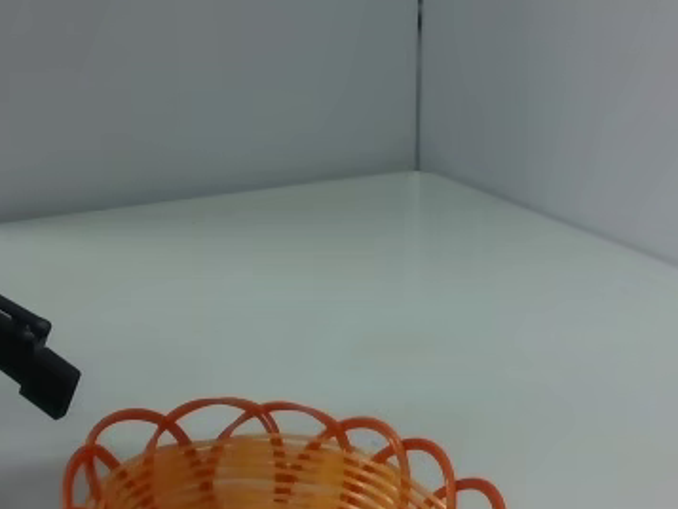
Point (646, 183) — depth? approximately 681 millimetres
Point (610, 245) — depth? approximately 707 millimetres
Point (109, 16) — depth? approximately 781 millimetres
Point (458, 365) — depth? approximately 535 millimetres
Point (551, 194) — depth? approximately 762 millimetres
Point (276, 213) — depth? approximately 792 millimetres
